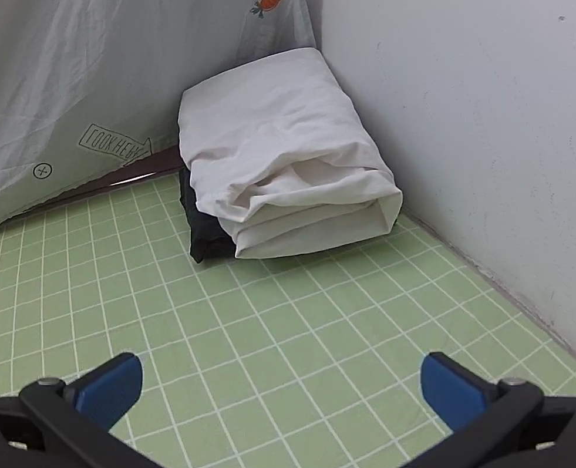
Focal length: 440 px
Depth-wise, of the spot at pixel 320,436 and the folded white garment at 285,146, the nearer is the spot at pixel 320,436.
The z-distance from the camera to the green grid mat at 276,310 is 45.0 cm.
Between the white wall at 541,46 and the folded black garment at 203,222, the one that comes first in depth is the white wall.
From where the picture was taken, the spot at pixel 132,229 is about 59.0 cm away.
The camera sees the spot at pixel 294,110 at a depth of 55.4 cm.
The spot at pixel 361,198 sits 46.3 cm from the camera.
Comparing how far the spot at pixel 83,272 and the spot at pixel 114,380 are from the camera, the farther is the spot at pixel 83,272.
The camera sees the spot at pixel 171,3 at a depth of 55.0 cm.
